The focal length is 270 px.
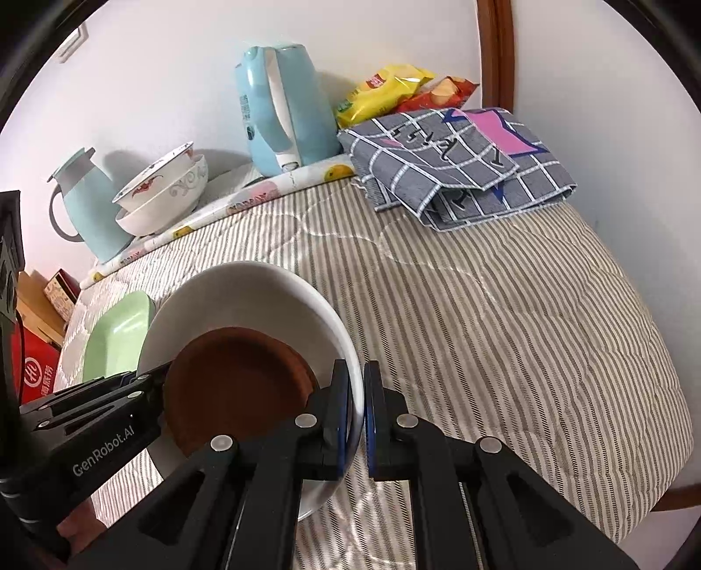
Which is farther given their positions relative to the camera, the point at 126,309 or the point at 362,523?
the point at 126,309

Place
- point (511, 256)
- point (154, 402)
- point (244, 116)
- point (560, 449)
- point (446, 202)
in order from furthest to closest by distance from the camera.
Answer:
point (244, 116) > point (446, 202) > point (511, 256) > point (560, 449) > point (154, 402)

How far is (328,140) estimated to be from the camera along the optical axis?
0.355 m

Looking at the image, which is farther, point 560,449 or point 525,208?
point 525,208

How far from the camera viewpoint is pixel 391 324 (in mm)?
214

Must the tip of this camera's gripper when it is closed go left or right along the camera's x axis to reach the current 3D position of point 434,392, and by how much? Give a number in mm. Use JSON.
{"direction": "right", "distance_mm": 55}

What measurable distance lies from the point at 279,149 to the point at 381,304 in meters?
0.255

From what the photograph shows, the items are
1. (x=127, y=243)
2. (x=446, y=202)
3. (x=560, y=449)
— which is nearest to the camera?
(x=560, y=449)

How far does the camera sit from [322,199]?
1.078 ft

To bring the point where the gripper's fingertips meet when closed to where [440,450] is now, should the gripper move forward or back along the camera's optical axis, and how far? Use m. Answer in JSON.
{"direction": "back", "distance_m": 0.066}

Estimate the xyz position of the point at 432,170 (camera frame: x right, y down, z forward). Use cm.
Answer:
(7.5, -12.5, 23.6)

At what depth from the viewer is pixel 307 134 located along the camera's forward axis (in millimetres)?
326

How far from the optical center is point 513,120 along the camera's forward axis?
281 millimetres

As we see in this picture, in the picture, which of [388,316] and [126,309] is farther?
[126,309]

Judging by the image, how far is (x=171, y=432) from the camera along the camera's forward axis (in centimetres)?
9.0

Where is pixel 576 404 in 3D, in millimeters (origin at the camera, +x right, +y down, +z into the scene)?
(171, 82, 144)

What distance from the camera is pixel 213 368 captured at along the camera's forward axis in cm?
11.0

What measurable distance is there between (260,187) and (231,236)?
0.254ft

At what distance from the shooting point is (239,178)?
423 millimetres

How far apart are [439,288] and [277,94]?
0.314 metres

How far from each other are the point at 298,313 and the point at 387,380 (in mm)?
93

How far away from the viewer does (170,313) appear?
121mm

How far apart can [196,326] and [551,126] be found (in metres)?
0.602

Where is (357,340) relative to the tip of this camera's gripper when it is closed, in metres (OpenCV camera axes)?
(0.000, -0.003, 0.081)

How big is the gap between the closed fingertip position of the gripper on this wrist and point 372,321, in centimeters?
9.1

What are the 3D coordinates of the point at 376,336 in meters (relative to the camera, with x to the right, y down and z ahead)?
(0.016, 0.029, 0.210)

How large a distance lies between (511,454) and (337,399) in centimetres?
5.9
